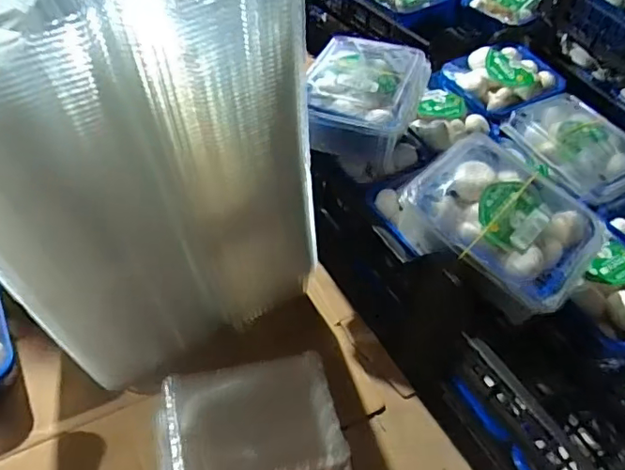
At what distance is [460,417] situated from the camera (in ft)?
1.920

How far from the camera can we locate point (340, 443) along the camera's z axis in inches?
20.19

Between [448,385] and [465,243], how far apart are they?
18.3cm

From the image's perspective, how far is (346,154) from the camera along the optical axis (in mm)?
611

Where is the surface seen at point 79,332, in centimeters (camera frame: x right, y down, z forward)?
(-21.6, 9.0, 50.4)

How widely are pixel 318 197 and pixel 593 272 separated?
0.313 metres

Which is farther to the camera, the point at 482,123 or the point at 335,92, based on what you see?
the point at 482,123

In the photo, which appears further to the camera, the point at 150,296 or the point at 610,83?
the point at 610,83

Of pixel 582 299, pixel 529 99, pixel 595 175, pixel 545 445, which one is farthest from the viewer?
pixel 529 99

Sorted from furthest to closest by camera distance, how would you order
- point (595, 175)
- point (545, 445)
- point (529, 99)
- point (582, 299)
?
1. point (529, 99)
2. point (595, 175)
3. point (582, 299)
4. point (545, 445)

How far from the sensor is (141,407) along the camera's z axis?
574 millimetres

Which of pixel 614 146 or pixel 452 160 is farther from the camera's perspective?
pixel 614 146

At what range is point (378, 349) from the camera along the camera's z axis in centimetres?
65.6

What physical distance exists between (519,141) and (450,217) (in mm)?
256

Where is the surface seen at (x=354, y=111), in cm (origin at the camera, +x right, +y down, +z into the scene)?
(4.3, -12.9, 56.6)

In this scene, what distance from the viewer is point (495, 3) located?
912 mm

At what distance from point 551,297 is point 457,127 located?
0.281m

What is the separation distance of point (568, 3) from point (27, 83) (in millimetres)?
744

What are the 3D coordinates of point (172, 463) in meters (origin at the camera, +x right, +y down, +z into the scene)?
(-0.122, 0.199, 0.473)

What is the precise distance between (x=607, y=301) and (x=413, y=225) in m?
0.215

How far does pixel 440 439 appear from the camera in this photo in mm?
589

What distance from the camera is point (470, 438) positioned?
0.580 m

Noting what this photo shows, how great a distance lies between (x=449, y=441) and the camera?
1.924 ft
